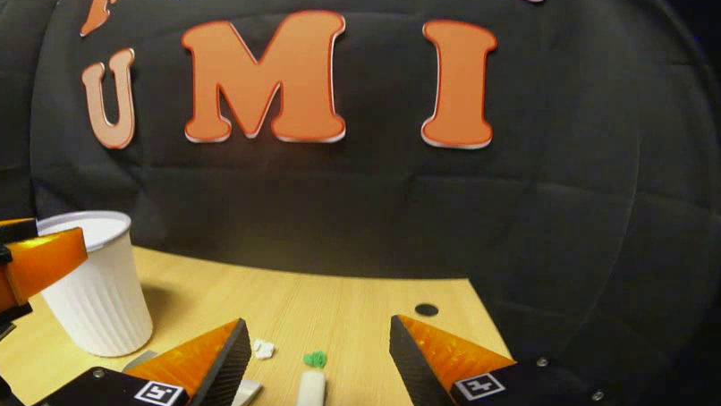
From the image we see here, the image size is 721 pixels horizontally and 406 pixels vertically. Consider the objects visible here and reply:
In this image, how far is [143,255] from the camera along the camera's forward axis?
614 millimetres

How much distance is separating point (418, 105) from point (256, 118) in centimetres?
31.6

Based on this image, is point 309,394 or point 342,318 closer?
point 309,394

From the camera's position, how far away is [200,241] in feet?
2.026

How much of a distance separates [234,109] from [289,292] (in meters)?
0.456

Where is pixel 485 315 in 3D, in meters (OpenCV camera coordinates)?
(0.279, 0.271, 0.535)

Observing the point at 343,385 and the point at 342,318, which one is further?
the point at 342,318

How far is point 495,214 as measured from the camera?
0.598 meters

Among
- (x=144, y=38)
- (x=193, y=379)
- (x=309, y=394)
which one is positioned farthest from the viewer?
(x=144, y=38)

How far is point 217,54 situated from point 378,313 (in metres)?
0.682

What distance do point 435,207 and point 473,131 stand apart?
0.644ft

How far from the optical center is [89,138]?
497 mm

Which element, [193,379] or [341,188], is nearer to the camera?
[193,379]

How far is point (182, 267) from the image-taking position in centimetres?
60.2

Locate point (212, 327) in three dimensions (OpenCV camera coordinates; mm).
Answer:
(-255, 262, 421)

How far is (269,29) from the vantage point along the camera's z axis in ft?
1.452

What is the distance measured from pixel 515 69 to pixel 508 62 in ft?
0.075

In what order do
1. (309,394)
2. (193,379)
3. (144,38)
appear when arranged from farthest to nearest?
1. (144,38)
2. (309,394)
3. (193,379)

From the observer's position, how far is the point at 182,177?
1.809ft

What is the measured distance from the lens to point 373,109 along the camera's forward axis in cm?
51.3

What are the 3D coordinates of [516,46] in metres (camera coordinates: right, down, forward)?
(0.356, -0.366, 0.458)

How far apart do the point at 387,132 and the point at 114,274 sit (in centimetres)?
52.7

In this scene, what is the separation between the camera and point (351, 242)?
62.2 centimetres
